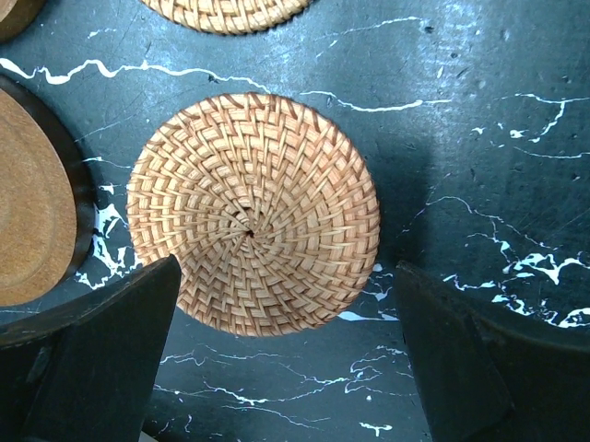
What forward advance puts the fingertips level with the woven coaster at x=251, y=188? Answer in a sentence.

Ignoring sideways offset, the woven coaster at x=251, y=188 is ahead of the fingertips along the gripper's axis by 0.022 meters.

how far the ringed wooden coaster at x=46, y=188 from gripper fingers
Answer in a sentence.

The distance separating the ringed wooden coaster at x=46, y=188 from the fingertips is 0.105 meters.

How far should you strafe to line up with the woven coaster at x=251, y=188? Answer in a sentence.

I need to move sideways to line up with the woven coaster at x=251, y=188, and the move is 0.013 meters to the left.

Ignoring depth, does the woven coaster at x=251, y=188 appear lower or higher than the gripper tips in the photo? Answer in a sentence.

In the photo, the woven coaster at x=251, y=188 appears higher than the gripper tips.

